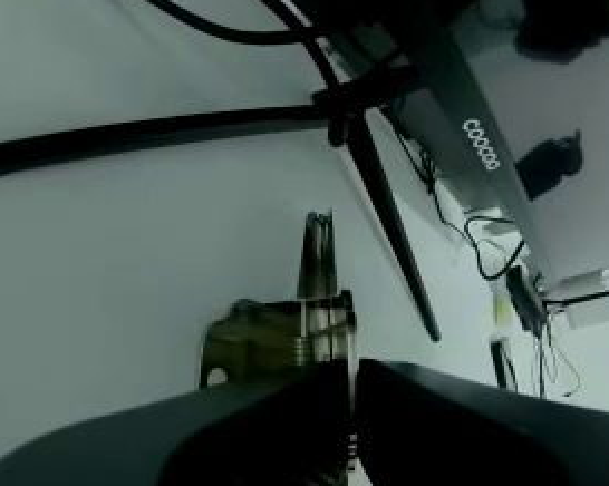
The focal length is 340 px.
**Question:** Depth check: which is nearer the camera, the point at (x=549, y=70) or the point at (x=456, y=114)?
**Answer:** the point at (x=549, y=70)

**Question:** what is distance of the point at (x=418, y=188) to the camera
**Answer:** 382 mm

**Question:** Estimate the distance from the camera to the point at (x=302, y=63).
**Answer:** 238 mm

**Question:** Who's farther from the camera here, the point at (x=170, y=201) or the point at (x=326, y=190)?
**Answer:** the point at (x=326, y=190)

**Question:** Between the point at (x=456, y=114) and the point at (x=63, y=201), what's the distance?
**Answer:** 156 mm

